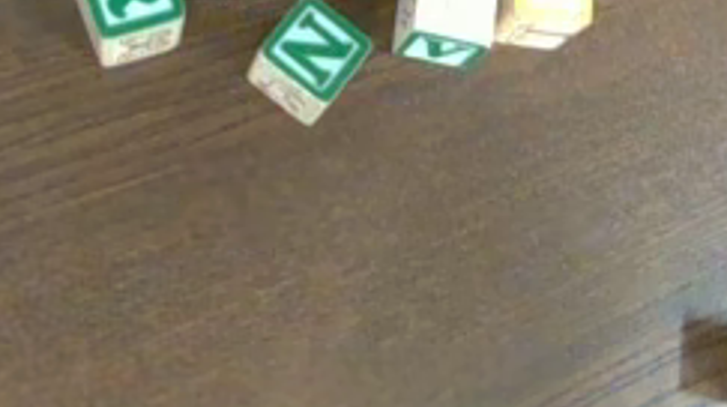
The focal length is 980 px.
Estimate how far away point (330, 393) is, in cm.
34.7
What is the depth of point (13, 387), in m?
0.321
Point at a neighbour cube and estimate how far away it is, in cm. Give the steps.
Location: (315, 49)
Edges: (276, 102), (340, 16)
Size in pixels = √((340 - 276)² + (102 - 16)²) = 107 px
Real size ≈ 3.8 cm
Depth = focal length × real size / size in pixels = 980 × 3.8 / 107 = 34.8 cm
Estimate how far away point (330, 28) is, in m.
0.336
